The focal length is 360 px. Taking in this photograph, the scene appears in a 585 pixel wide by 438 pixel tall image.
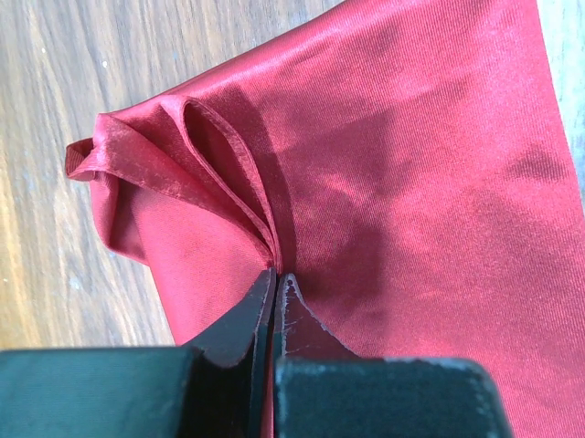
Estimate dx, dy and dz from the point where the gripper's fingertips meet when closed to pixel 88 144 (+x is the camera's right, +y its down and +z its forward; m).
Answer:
(-0.080, -0.057, 0.000)

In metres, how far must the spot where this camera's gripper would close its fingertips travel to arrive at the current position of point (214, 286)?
0.03

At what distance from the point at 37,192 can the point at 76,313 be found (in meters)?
0.07

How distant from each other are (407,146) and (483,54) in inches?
1.39

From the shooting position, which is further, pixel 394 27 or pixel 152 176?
pixel 152 176

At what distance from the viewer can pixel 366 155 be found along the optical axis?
0.417 ft

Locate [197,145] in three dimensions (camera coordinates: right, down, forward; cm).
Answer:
(-3.9, -3.0, 14.0)

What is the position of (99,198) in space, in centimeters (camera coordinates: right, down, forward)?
(-8.6, -1.0, 15.2)

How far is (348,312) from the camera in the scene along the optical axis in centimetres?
14.3

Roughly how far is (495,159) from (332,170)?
5.4 cm

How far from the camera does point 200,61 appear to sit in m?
0.15

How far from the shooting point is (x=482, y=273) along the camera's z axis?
0.411 feet

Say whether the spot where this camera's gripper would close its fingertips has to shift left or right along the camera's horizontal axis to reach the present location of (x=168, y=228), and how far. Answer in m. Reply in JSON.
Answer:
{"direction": "left", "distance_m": 0.049}

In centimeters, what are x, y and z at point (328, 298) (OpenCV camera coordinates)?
(1.2, 3.1, 14.3)

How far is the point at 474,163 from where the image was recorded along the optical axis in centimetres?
11.8

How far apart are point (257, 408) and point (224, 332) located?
24 mm

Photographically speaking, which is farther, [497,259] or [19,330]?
[19,330]

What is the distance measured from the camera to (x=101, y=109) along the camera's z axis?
0.17m

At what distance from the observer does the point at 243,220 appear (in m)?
0.14

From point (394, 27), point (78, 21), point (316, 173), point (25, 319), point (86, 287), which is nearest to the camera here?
point (394, 27)

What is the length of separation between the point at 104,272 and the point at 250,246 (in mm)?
93

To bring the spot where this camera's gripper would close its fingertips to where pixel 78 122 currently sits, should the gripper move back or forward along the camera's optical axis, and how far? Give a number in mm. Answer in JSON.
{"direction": "forward", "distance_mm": 24}

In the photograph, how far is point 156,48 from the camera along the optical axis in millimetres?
151

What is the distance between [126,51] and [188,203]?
7.4 cm

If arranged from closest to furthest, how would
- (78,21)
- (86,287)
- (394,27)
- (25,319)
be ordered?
(394,27), (78,21), (86,287), (25,319)

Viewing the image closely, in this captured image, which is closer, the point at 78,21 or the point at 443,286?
the point at 443,286

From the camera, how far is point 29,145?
185 millimetres
